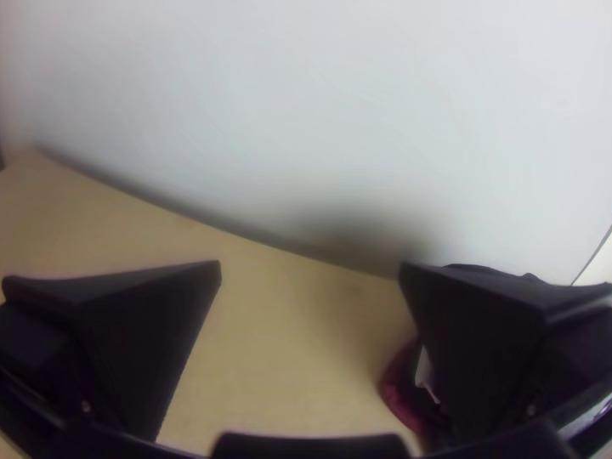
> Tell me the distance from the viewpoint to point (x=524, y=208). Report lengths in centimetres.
45.4 cm
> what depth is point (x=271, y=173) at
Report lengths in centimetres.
53.1 cm
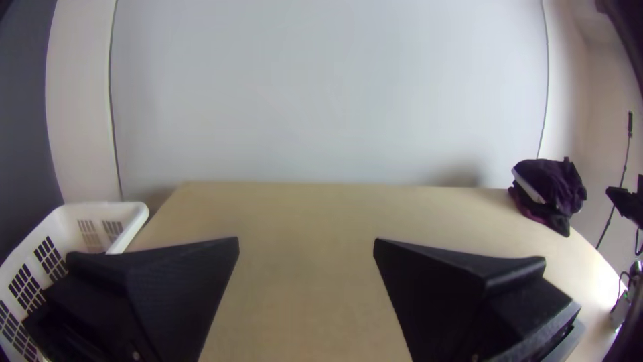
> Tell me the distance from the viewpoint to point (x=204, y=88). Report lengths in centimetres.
55.1 cm
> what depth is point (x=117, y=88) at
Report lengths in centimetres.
51.0 cm
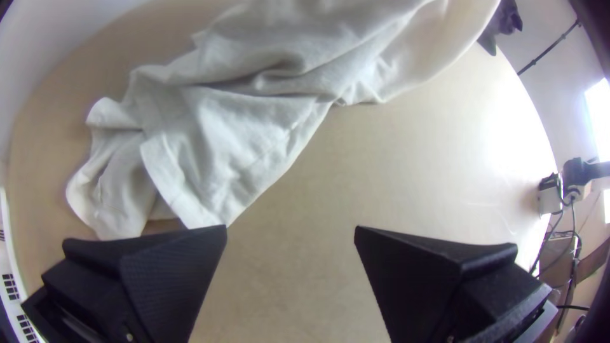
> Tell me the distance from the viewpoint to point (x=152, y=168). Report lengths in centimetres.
13.3 cm
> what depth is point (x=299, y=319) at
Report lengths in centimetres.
15.3 cm
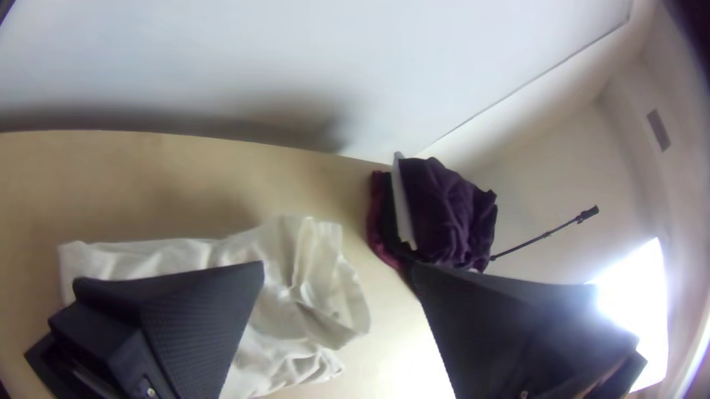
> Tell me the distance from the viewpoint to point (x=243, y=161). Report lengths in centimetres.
34.7 cm
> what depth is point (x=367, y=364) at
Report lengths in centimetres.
33.8 cm
